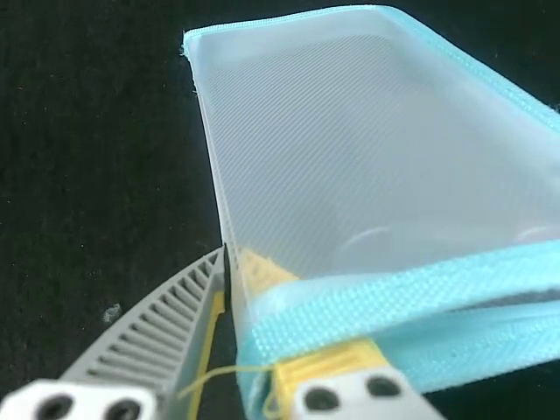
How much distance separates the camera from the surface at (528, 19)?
12.6 in
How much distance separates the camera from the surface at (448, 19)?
12.5 in
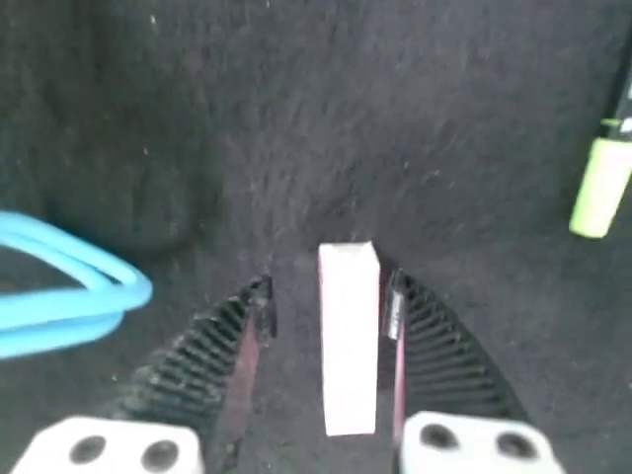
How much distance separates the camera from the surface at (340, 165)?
5.0 in
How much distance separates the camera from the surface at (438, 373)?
3.7 in
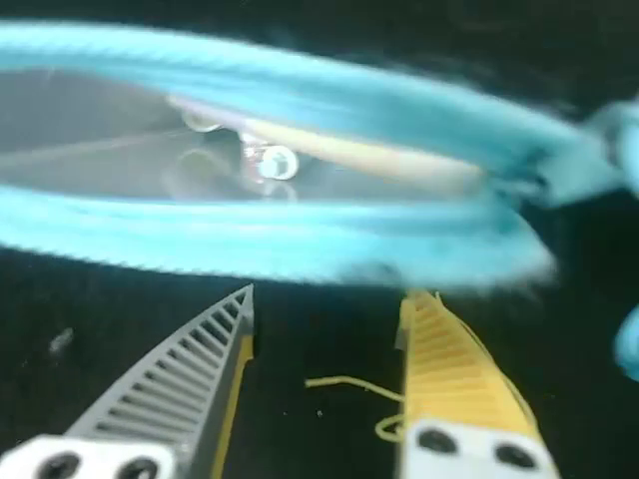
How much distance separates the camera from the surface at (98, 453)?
2.4 in
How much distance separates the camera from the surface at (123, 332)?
10.8 in
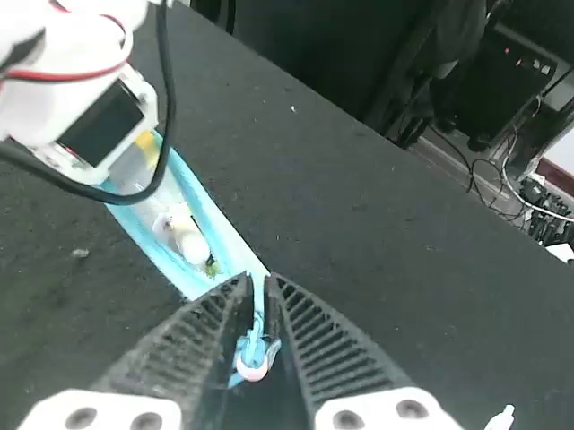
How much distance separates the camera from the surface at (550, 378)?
14.6 in
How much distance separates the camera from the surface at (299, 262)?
14.8 in
